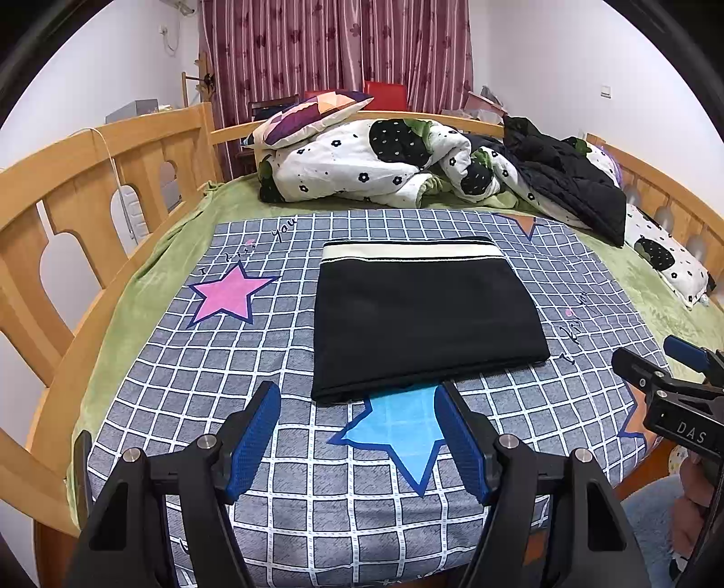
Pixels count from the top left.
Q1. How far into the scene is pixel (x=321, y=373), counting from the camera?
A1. approximately 31 cm

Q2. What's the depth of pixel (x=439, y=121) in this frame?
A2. approximately 91 cm

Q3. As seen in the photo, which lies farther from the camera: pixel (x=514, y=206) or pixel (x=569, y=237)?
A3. pixel (x=514, y=206)

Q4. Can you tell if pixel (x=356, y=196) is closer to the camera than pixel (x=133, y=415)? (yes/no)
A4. no

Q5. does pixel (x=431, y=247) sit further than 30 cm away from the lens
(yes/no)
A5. yes

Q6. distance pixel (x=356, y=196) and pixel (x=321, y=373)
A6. approximately 59 cm

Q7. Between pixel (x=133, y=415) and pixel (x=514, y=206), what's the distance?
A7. approximately 109 cm

